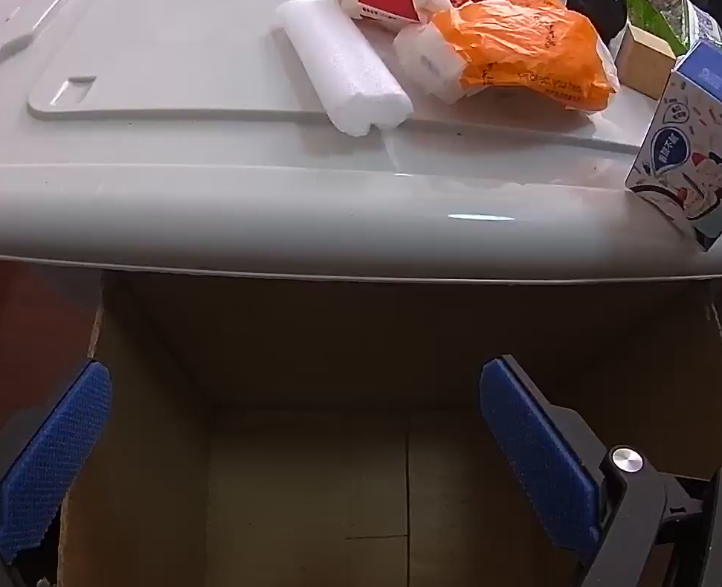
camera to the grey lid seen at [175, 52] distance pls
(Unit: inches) In camera coordinates, the grey lid seen at [175, 52] has a depth of 8.1 inches.
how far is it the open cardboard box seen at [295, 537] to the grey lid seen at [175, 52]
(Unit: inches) From the open cardboard box seen at [295, 537] to the grey lid seen at [175, 52] it is 17.1 inches.
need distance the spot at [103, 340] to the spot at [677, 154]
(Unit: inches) The real-world distance between the spot at [103, 340] and the spot at [677, 154] is approximately 10.8 inches.
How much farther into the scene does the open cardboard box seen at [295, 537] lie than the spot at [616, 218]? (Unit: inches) From the camera, the open cardboard box seen at [295, 537] is more distant than the spot at [616, 218] by 9.2 inches.
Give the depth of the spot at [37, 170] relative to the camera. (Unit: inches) The depth of the spot at [37, 170] is 6.0 inches.
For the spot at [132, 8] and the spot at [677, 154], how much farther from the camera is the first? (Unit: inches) The spot at [132, 8] is farther from the camera than the spot at [677, 154] by 2.7 inches.
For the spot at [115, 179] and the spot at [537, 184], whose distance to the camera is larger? Of the spot at [115, 179] and the spot at [537, 184], the one farther from the camera is the spot at [537, 184].
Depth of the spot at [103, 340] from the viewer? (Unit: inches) The estimated depth of the spot at [103, 340] from the camera is 7.4 inches.
